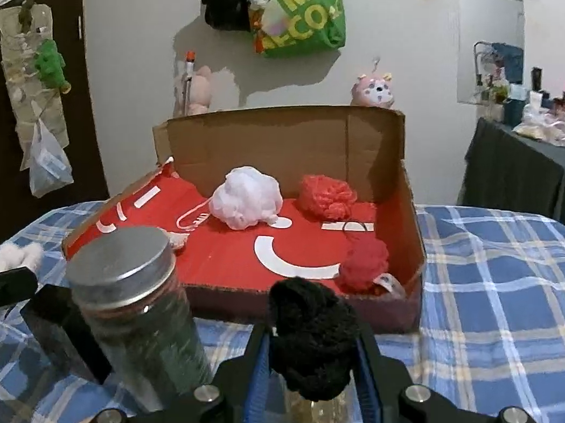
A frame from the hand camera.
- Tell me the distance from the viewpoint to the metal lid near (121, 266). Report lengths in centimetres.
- 12.8 centimetres
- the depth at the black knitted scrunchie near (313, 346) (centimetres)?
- 9.7 centimetres
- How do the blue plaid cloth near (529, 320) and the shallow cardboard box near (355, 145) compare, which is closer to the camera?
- the blue plaid cloth
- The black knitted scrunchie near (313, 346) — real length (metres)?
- 0.040 metres
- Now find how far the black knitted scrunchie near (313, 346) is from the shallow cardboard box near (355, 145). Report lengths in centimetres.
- 38.2 centimetres
